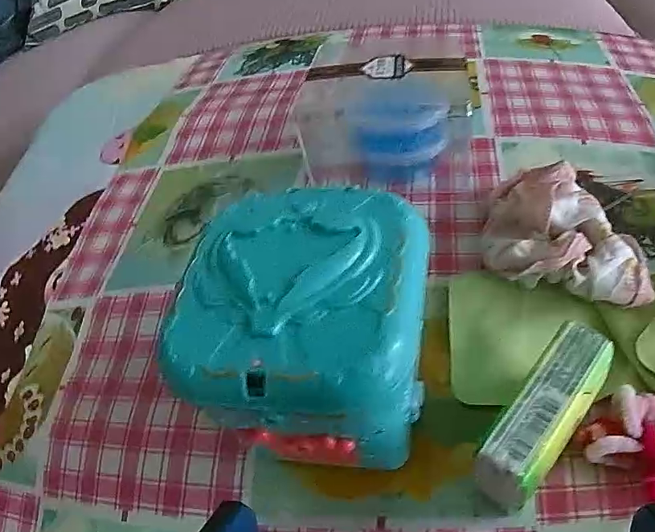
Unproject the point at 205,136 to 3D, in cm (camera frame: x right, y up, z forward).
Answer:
(-10.1, 10.6, 38.3)

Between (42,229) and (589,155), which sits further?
(42,229)

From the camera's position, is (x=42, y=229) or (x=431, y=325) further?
(x=42, y=229)

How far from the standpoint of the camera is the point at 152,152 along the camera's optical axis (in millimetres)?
388

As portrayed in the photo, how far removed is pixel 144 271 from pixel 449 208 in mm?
188

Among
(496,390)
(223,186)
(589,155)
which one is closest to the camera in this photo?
(496,390)

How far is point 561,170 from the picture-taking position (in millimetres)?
222

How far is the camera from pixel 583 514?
15.4 cm

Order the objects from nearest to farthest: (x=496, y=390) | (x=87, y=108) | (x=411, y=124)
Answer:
1. (x=496, y=390)
2. (x=411, y=124)
3. (x=87, y=108)

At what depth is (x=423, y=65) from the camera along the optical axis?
270 mm

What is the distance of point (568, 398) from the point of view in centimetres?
14.3

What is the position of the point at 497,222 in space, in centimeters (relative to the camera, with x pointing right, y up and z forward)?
(8.2, 2.3, 23.3)

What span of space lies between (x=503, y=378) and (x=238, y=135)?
0.273 m

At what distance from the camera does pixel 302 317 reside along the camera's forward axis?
0.451 ft

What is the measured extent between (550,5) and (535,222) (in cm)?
44.3

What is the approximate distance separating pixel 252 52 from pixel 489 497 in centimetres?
46.5

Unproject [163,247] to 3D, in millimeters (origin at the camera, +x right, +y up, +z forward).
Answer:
(-105, 15, 306)

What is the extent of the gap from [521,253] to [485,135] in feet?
0.460

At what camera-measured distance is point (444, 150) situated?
28.7cm

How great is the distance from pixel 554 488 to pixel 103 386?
0.756 ft

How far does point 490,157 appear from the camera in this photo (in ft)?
0.994

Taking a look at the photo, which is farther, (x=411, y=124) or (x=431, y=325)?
(x=411, y=124)

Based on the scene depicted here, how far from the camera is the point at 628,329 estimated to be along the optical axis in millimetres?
189
